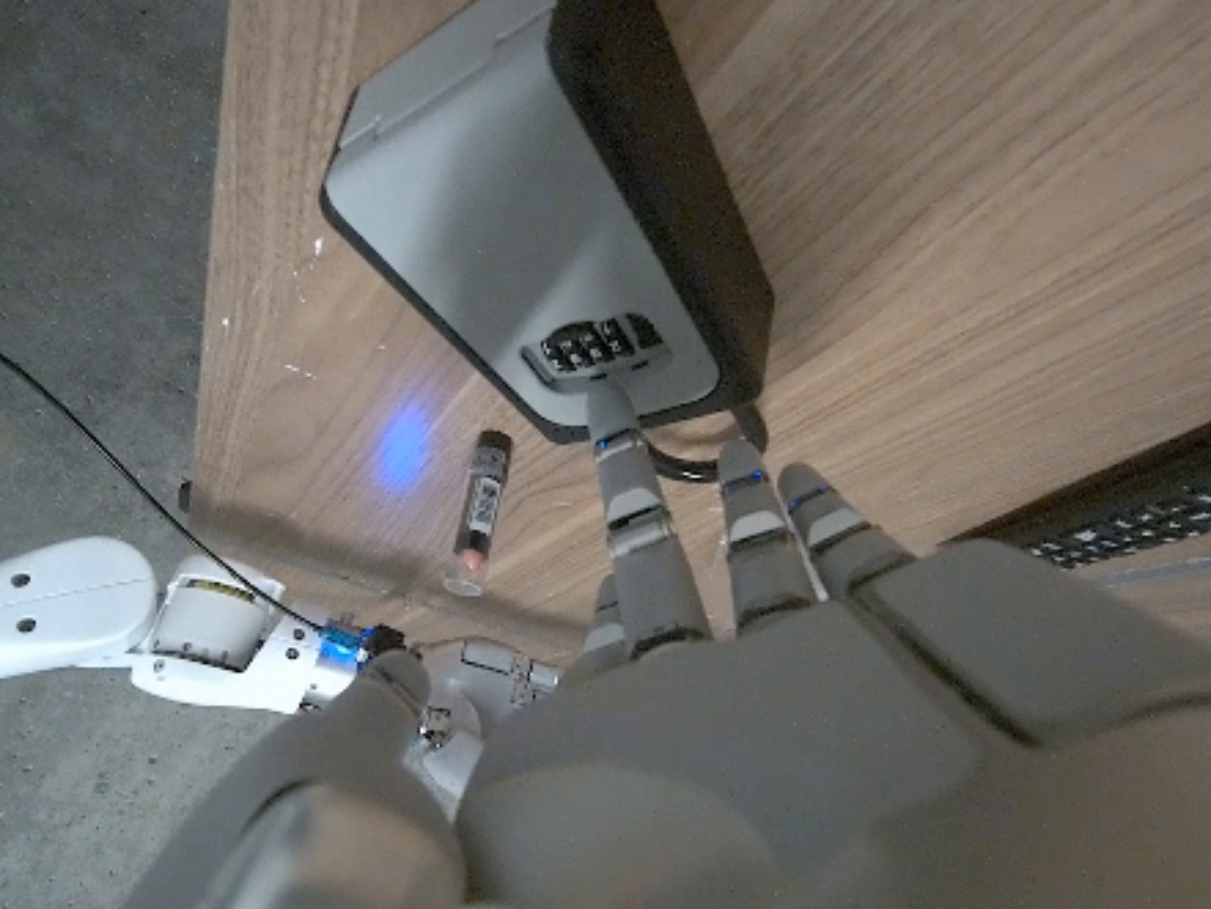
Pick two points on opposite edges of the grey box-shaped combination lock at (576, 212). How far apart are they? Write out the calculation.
Physical size ≈ 9.4 cm
Edges: (396, 286), (715, 157)
Size in pixels = √((715 - 396)² + (286 - 157)²) = 344 px
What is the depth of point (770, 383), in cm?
25.0
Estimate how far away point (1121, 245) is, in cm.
17.7
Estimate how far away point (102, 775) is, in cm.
61.6
